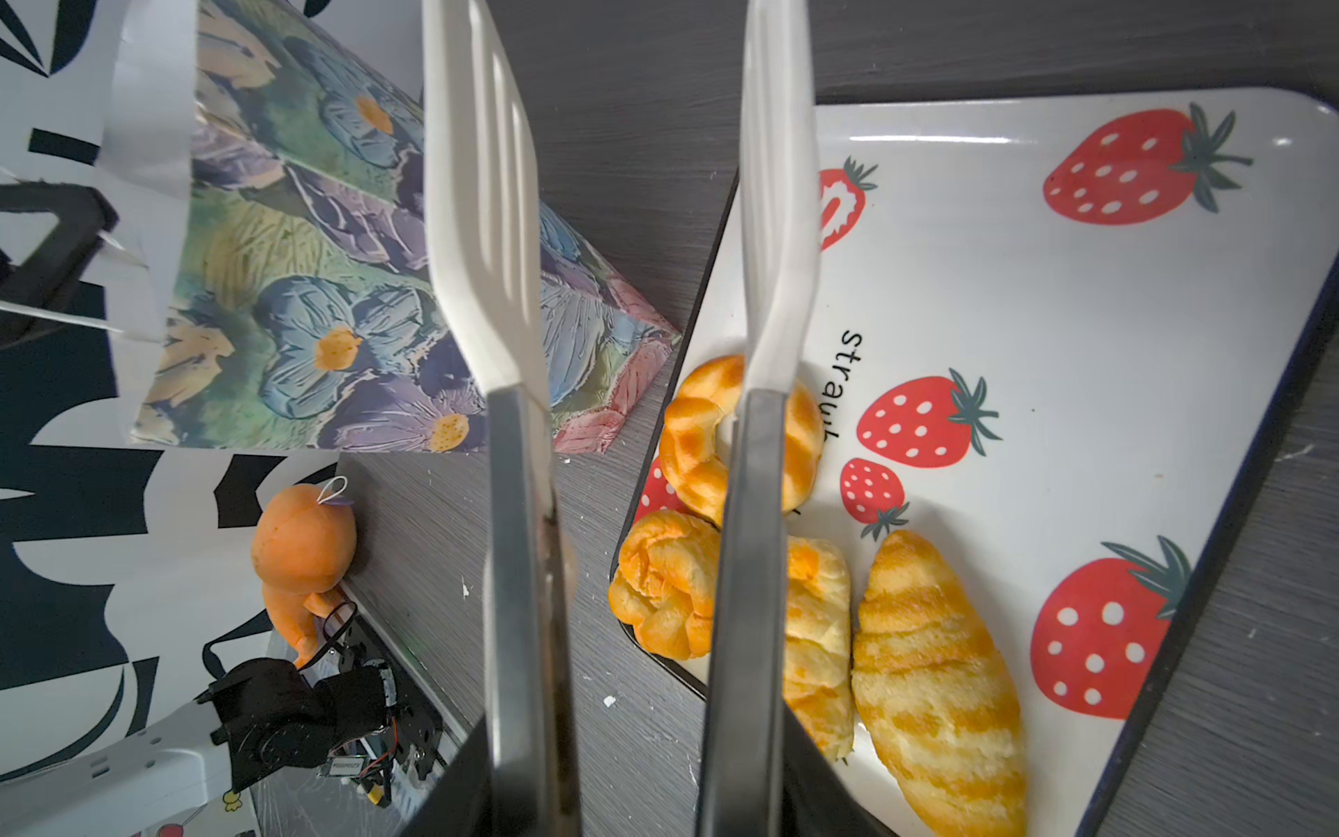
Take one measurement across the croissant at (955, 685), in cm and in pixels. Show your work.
Actual size: about 6.5 cm
Opposite edges: (866, 724), (1004, 664)
Size in the image = sqrt((1004 - 866)^2 + (724 - 664)^2) = 150 px
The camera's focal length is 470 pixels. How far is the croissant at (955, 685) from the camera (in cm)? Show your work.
Distance = focal length * actual size / size in the image = 470 * 6.5 / 150 = 20.4 cm
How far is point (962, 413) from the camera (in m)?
0.24
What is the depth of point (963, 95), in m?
0.26
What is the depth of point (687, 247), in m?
0.35
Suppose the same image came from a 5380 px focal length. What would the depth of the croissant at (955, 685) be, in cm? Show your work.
Distance = focal length * actual size / size in the image = 5380 * 6.5 / 150 = 233.1 cm
